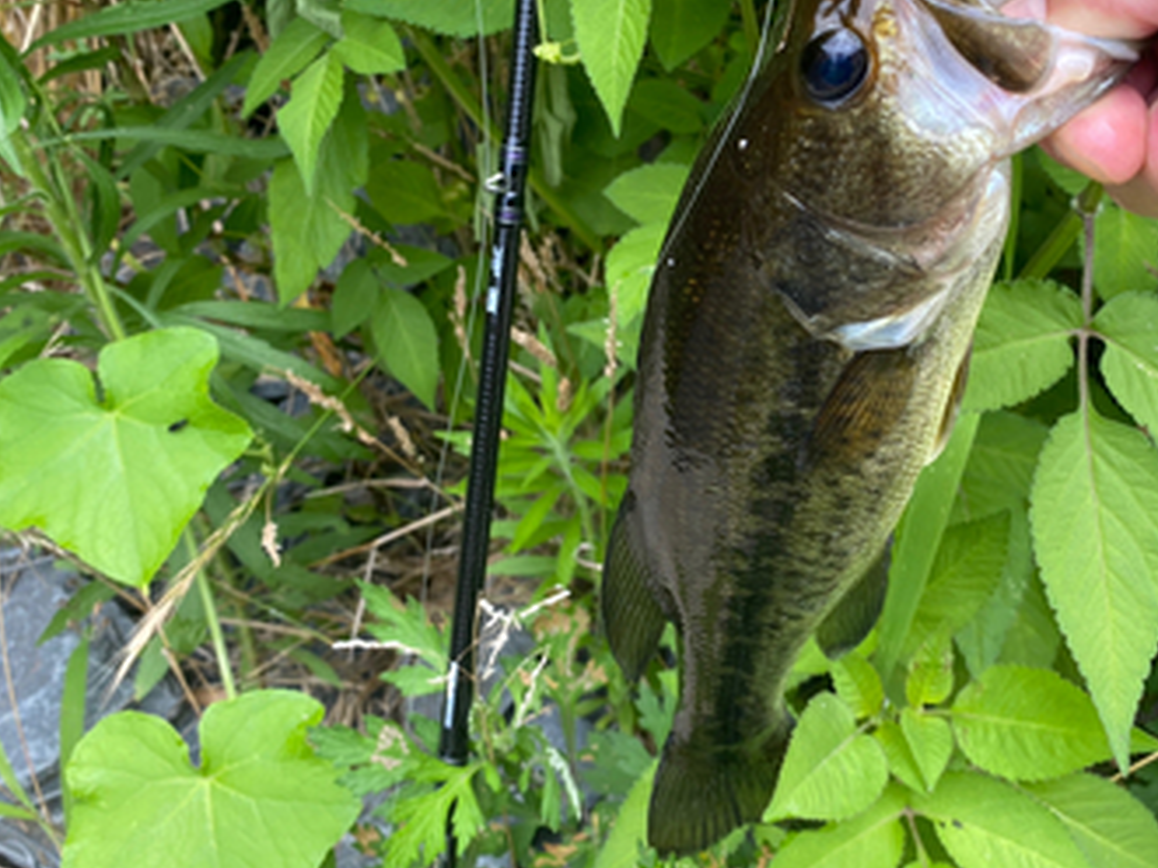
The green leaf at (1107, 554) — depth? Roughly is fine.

17 in.

